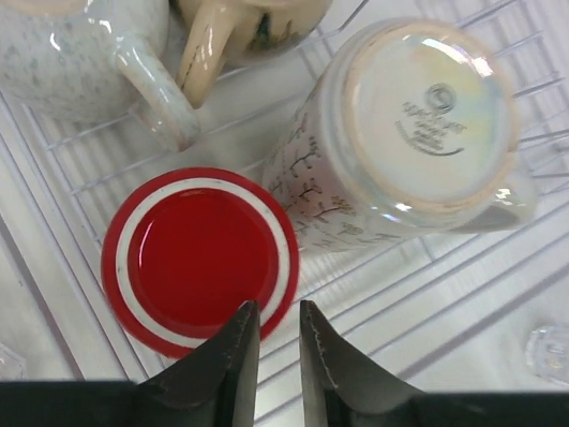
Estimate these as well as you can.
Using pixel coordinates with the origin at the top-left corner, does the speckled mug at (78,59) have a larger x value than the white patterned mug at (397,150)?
No.
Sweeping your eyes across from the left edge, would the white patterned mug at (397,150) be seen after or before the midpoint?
After.
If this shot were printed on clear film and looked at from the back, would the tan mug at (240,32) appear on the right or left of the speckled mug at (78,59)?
Left.
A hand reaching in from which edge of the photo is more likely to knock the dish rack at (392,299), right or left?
Right.
